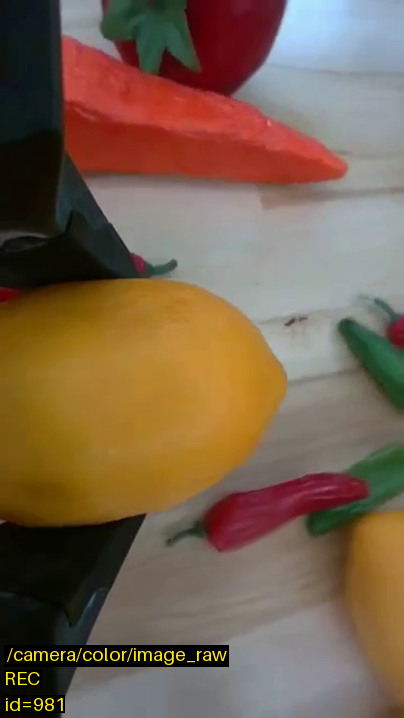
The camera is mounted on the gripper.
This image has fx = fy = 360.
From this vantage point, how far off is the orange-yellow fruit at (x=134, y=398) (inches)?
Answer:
The orange-yellow fruit at (x=134, y=398) sits about 2.9 inches away.
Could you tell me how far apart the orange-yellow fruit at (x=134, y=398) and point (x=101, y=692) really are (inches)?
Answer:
My estimate is 3.8 inches.
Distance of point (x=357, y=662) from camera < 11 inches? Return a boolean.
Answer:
True
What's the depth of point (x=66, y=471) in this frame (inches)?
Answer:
Roughly 2.8 inches.
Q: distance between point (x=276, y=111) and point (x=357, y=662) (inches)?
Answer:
That's roughly 8.9 inches.
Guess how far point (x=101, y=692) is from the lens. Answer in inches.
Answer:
Roughly 4.2 inches from the viewpoint.
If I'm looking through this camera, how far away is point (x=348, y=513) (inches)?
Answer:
Maybe 4.9 inches.
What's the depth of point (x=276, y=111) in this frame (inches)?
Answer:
It's about 6.7 inches away.
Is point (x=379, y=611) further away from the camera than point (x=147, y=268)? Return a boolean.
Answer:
False
